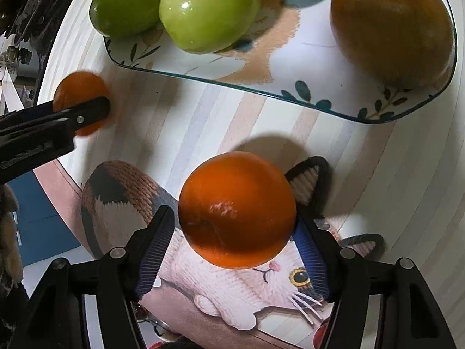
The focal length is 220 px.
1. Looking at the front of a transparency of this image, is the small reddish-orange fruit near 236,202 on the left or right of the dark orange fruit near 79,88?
right
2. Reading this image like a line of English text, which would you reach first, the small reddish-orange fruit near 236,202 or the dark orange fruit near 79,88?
the dark orange fruit
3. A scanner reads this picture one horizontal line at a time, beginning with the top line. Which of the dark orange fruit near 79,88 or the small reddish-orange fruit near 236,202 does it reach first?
the dark orange fruit
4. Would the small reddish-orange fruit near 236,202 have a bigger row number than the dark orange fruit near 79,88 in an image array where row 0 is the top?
yes
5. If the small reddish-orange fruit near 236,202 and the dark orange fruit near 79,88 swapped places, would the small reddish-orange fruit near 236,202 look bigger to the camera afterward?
no
